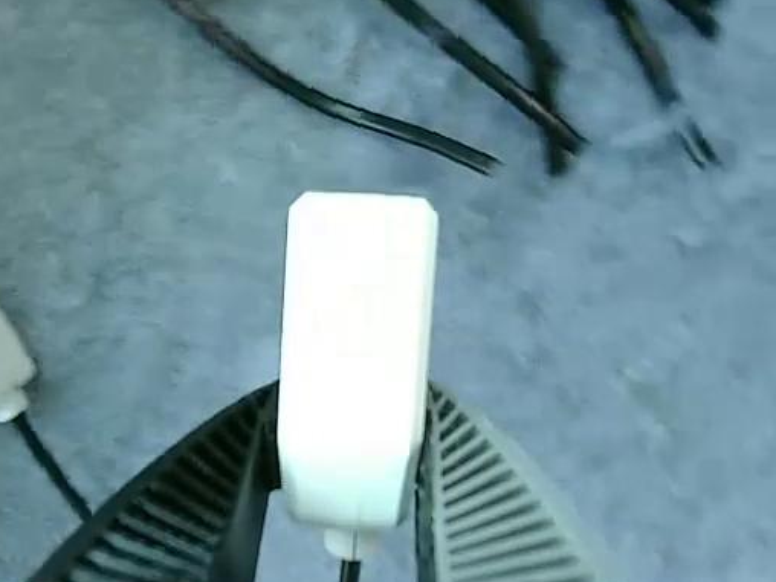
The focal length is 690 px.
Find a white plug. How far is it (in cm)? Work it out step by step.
Pixel: (361, 248)
Edges: (342, 557), (364, 195)
Apparent size = √((364 − 342)² + (557 − 195)²) = 363 px
Actual size ≈ 6.4 cm
Distance from the camera = focal length × actual size / apparent size = 690 × 6.4 / 363 = 12.2 cm
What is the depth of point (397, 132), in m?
0.217
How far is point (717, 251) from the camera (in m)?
0.213
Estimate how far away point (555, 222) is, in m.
0.220
